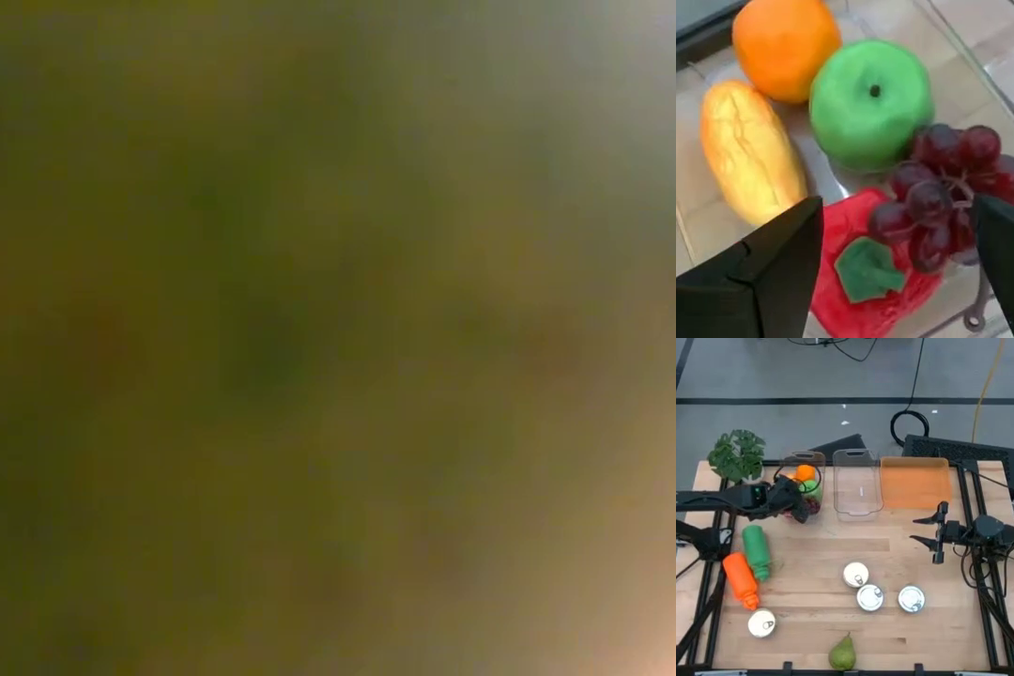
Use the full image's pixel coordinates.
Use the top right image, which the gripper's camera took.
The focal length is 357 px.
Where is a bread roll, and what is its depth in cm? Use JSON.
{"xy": [752, 151], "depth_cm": 21.3}
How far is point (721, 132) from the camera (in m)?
0.219
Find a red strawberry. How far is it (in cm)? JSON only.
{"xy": [871, 271], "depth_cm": 16.1}
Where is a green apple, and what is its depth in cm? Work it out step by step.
Position in the image: (871, 102)
Opposite edges: (825, 153), (911, 53)
Span in the image = sqrt((911 - 825)^2 + (153 - 53)^2) = 132 px
Actual span ≈ 7.8 cm
Distance from the camera = focal length * actual span / span in the image = 357 * 7.8 / 132 = 21.1 cm
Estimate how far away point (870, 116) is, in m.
0.199
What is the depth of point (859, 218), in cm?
17.4
